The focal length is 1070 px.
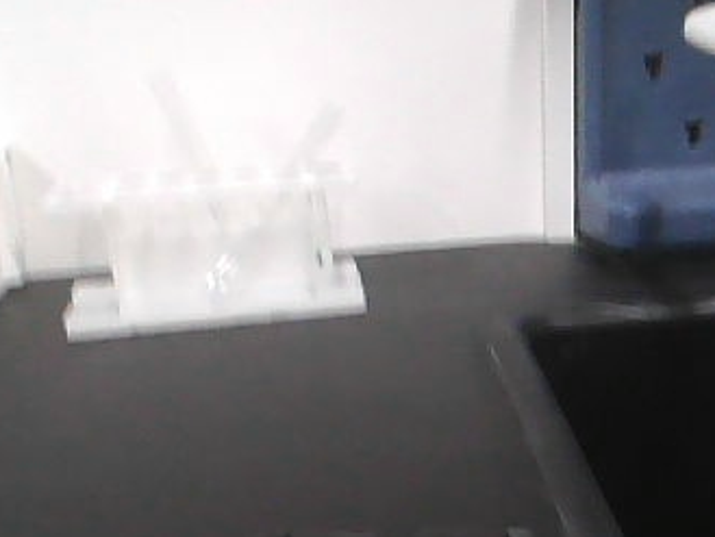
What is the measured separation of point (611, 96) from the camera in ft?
2.869

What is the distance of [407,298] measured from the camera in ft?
2.647

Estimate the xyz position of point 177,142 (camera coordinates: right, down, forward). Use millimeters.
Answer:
(-146, -103, 900)

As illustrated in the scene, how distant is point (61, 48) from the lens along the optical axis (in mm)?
873

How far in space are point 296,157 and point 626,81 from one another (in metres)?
0.275

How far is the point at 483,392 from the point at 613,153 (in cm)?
33.4

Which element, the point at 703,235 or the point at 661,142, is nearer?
the point at 703,235

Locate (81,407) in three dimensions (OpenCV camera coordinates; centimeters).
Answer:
(-16.6, 8.5, 66.0)

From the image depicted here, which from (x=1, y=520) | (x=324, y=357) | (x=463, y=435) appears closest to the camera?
(x=1, y=520)

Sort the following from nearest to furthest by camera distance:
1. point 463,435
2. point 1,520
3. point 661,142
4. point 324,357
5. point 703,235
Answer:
point 1,520 → point 463,435 → point 324,357 → point 703,235 → point 661,142

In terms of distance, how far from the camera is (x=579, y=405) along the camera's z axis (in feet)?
2.467

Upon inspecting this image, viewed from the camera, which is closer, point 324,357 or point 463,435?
point 463,435

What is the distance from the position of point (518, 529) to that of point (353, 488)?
0.090 metres

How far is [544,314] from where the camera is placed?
0.751 meters

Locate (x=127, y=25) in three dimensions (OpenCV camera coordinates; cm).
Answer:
(-17.9, -19.0, 86.9)

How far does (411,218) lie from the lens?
3.054 feet

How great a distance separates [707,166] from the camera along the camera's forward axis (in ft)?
2.932

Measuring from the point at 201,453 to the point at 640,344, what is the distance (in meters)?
0.325

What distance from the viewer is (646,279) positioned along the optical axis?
0.799m

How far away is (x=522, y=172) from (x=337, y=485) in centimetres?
45.2

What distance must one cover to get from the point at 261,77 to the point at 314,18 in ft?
0.206

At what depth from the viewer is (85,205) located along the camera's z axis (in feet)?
2.482

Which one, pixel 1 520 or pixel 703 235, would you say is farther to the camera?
pixel 703 235
